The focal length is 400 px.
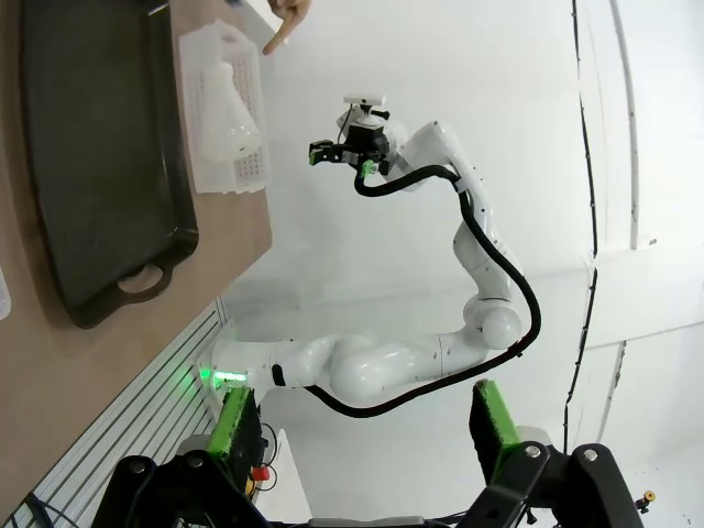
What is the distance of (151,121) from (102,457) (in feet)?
1.601

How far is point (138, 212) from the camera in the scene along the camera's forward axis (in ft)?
1.444

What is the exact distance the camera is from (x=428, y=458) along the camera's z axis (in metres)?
1.994

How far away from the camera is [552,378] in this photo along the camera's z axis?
6.214 ft

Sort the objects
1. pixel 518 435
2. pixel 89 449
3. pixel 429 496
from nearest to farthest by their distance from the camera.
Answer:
pixel 518 435 < pixel 89 449 < pixel 429 496

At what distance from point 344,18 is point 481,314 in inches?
52.77

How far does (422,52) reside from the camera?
58.69 inches

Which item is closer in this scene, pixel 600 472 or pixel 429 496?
pixel 600 472

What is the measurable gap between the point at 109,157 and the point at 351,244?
138.7 cm

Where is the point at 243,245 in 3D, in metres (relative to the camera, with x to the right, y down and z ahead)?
(-0.227, -0.049, 0.816)

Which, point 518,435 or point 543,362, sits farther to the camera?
point 543,362

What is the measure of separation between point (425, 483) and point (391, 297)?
1164 mm

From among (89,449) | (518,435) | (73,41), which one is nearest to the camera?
(518,435)

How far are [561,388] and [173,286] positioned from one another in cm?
206.9

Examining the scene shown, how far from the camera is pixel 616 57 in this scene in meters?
1.446

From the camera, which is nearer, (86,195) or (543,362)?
(86,195)

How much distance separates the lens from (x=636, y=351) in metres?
1.885

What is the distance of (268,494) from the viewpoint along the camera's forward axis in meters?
1.069

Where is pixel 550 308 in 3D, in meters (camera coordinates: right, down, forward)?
(0.979, 0.194, 1.791)

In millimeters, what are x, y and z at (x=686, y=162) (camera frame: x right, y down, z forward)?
(1833, -585, 1560)

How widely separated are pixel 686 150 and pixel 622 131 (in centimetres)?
50.9

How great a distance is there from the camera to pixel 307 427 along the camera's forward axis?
1929 mm

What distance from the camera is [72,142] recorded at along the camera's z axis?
0.315 meters
